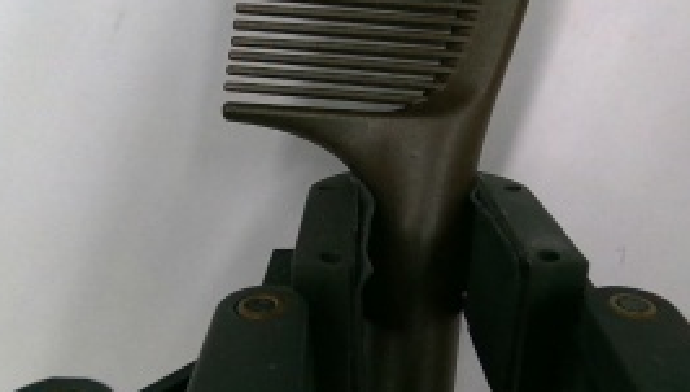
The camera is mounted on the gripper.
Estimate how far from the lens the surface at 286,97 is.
9.8 centimeters from the camera.
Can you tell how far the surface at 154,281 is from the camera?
The depth is 12.6 centimeters.
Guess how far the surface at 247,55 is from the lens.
Looks like 9.7 centimeters.
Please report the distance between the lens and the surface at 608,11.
Maybe 11.7 centimeters.
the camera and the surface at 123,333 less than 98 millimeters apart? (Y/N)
N.
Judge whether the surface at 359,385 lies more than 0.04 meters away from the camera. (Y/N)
Y.
